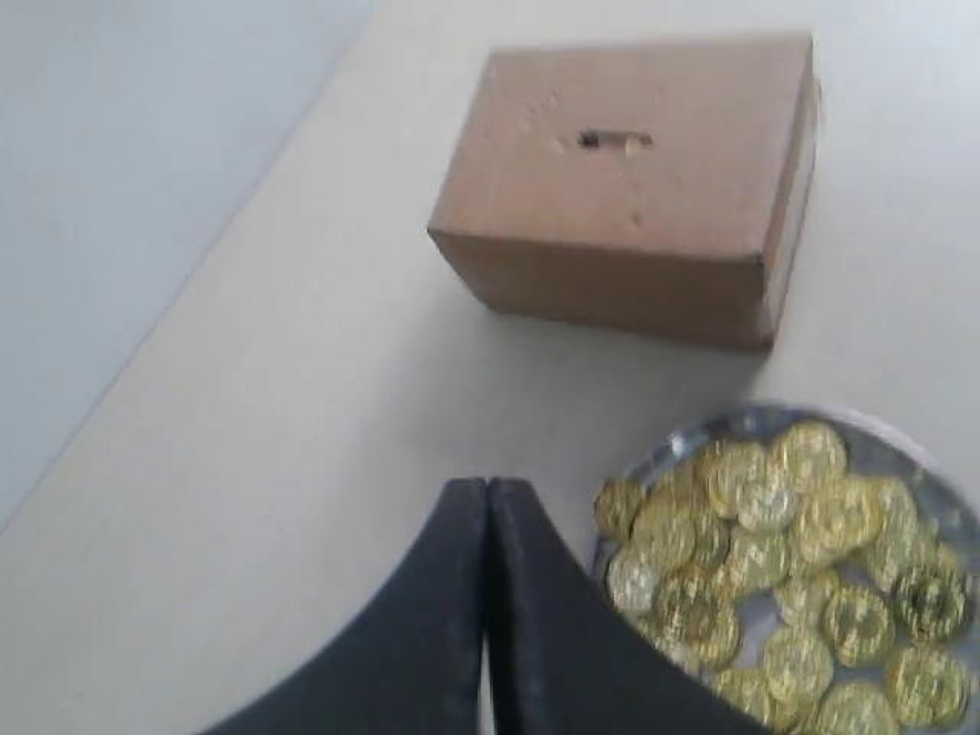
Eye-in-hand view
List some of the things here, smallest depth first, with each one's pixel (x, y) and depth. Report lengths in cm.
gold coin: [924, 686], 35.2 cm
gold coin: [933, 602], 36.4 cm
gold coin: [859, 630], 37.3 cm
gold coin: [797, 665], 37.6 cm
gold coin: [801, 601], 38.8 cm
gold coin: [715, 651], 39.1 cm
round metal tray: [873, 446], 39.7 cm
brown cardboard box: [660, 189], 39.9 cm
gold coin: [755, 562], 40.0 cm
gold coin: [686, 605], 40.2 cm
gold coin: [767, 501], 40.7 cm
gold coin: [812, 454], 40.8 cm
gold coin: [711, 535], 41.1 cm
gold coin: [631, 578], 41.5 cm
gold coin: [668, 538], 41.5 cm
gold coin: [725, 473], 42.0 cm
gold coin: [617, 503], 42.8 cm

